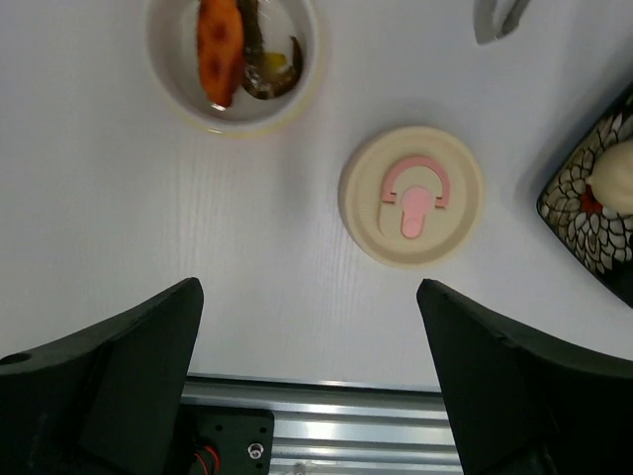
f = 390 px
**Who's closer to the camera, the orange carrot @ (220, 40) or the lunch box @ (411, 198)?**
Should be the orange carrot.

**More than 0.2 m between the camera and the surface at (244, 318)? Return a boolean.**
True

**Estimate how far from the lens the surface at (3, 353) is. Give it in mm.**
323 mm from the camera.

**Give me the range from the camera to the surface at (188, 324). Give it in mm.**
I'd estimate 131 mm.

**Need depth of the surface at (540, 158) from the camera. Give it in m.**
About 0.327 m.

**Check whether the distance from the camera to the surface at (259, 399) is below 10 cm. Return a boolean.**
False

